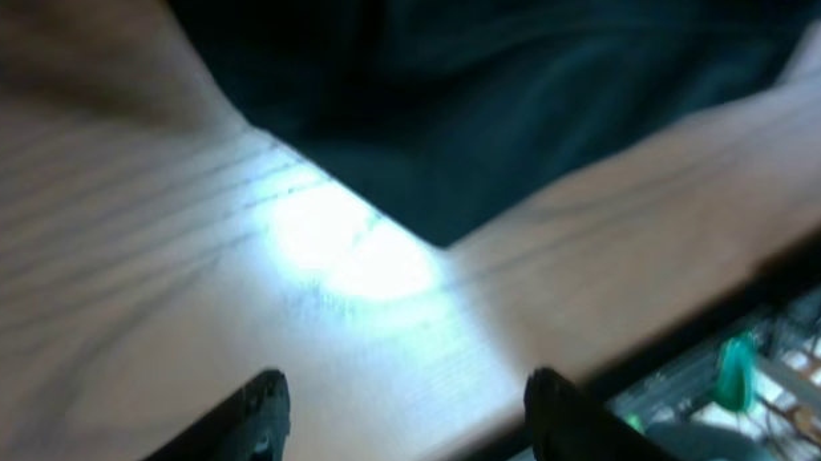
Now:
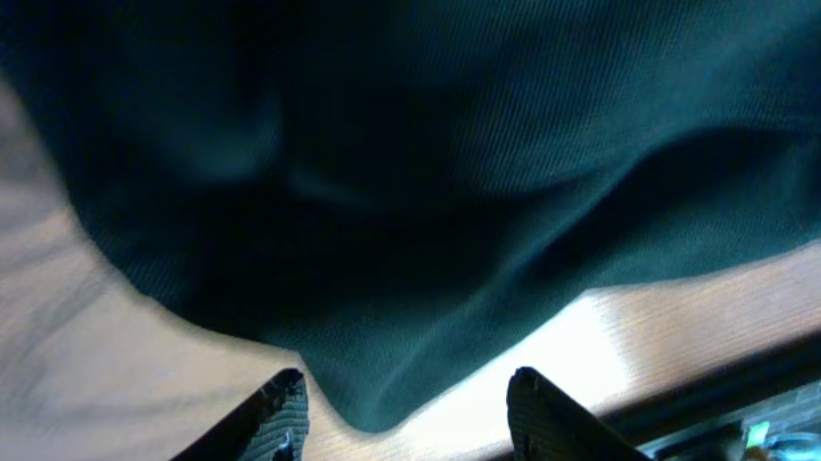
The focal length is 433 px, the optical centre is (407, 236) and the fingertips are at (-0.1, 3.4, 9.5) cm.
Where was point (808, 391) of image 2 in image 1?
[653, 381]
